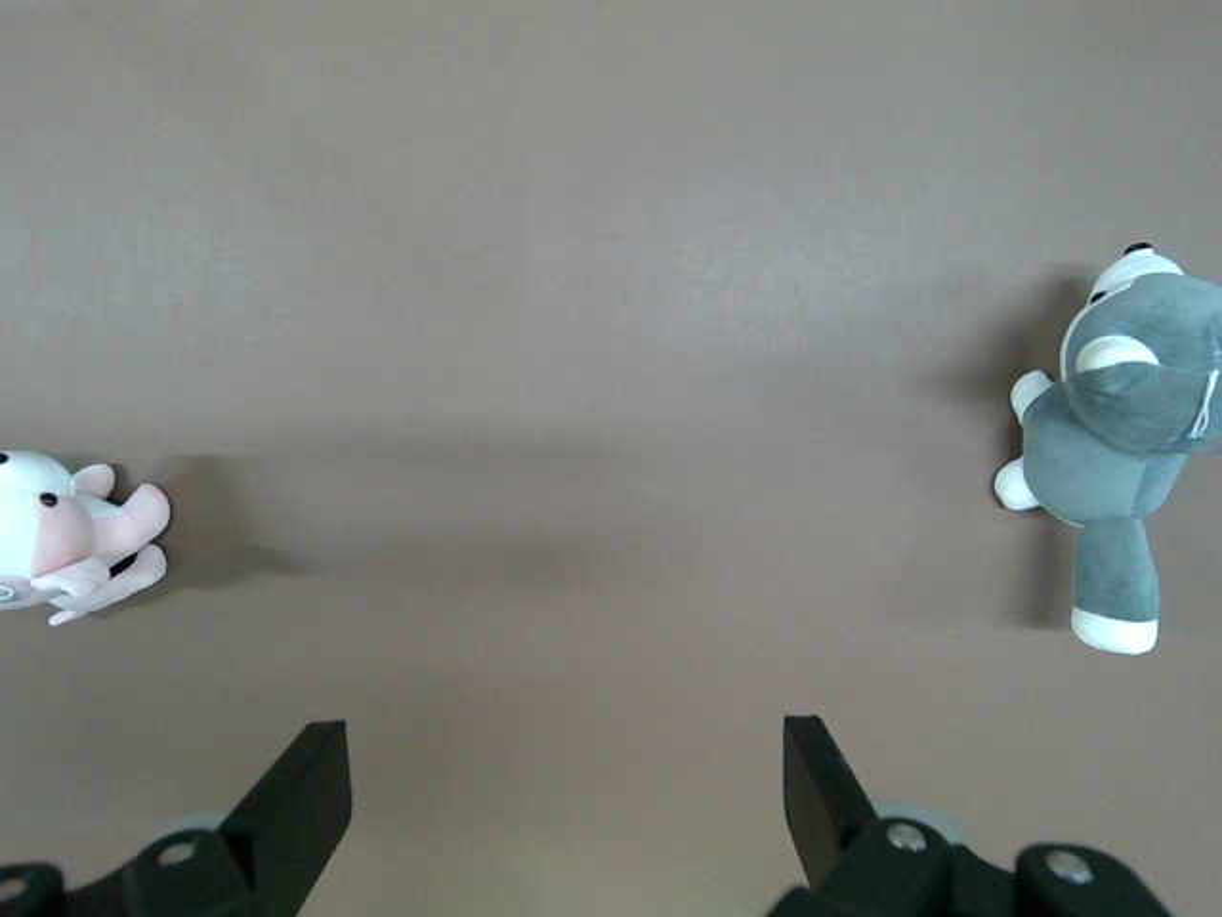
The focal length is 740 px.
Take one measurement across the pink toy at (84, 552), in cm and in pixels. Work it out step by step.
True span ≈ 12.3 cm
Endpoints: (84, 469), (84, 614)
Span in the image = 614 - 469 = 145 px
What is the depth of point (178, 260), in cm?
62.0
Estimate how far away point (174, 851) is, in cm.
10.3
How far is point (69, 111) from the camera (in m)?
0.61
